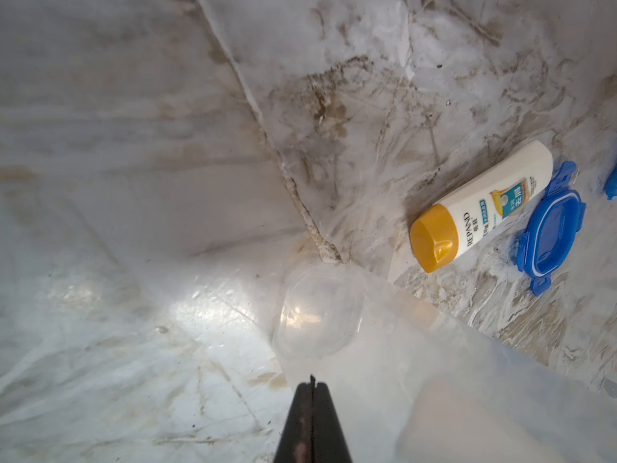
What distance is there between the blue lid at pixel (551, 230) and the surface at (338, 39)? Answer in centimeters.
~28.2 centimeters

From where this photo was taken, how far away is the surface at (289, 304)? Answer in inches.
~6.1 inches

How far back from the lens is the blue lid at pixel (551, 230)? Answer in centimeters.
~26.7 centimeters

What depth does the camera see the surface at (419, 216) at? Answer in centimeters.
~17.0 centimeters

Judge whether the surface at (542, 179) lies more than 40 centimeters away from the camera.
no

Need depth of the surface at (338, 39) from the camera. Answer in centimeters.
~13.2 centimeters

